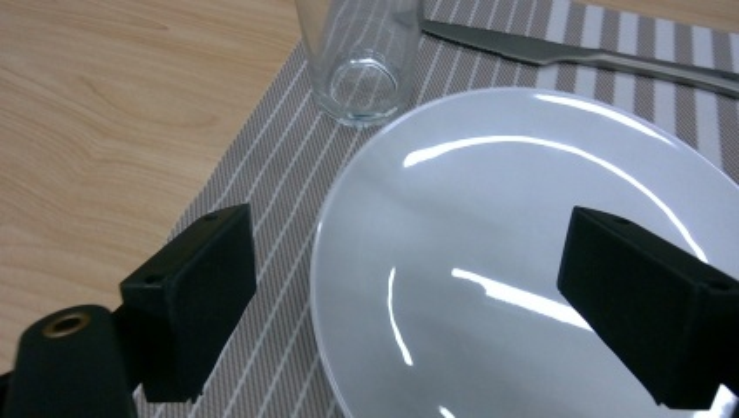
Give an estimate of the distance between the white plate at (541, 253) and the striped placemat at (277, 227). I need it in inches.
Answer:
5.0 in.
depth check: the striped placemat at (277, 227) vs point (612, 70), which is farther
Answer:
Point (612, 70).
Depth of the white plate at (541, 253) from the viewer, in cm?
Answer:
17.7 cm.
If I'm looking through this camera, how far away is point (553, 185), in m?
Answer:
0.192 m.
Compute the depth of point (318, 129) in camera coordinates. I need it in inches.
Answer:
8.4 in.
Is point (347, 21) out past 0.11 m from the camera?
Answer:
Yes.
